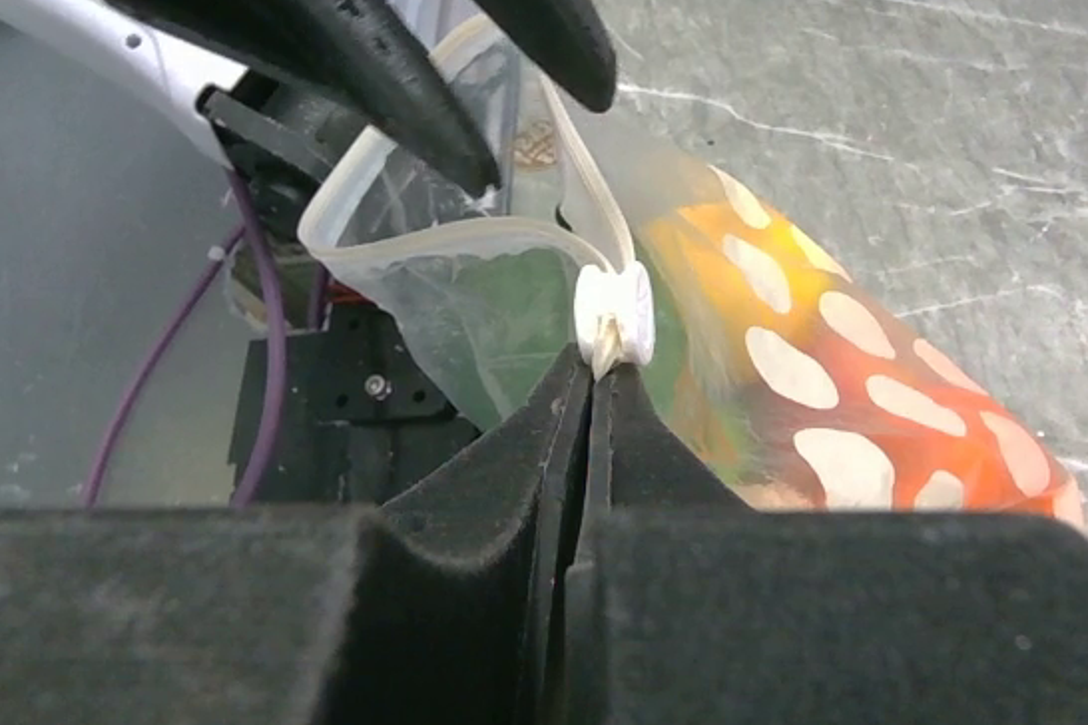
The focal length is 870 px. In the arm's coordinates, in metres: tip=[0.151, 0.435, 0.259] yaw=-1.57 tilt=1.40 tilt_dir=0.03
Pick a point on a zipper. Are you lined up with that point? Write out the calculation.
Zipper: pixel (610, 313)
Going straight down, the gripper lands at: (595, 365)
Error right in the image ≈ 0.007 m
Error up in the image ≈ -0.001 m
Image right, in the arm's axes = (cos(yaw), sin(yaw)) = (cos(-1.57), sin(-1.57)) = (0.001, -1.000)
Image up, in the arm's axes = (-sin(yaw), cos(yaw)) = (1.000, 0.001)
Move = error right × image right + error up × image up = 0.007 × (0.001, -1.000) + (-0.001) × (1.000, 0.001) = (-0.001, -0.007) m
New position = tip + move = (0.151, 0.435) + (-0.001, -0.007) = (0.150, 0.428) m
Distance to move = √((-0.001)² + (-0.007)²) = 0.007 m
Lined up (within 0.02 m)? 0.007 < 0.02, so yes
